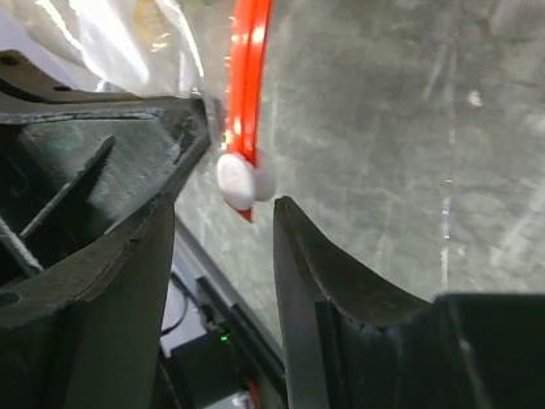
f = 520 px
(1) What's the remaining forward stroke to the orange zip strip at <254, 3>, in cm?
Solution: The approach depth from the fingertips to the orange zip strip at <254, 3> is about 1.9 cm.
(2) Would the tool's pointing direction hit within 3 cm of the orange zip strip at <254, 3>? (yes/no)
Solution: No
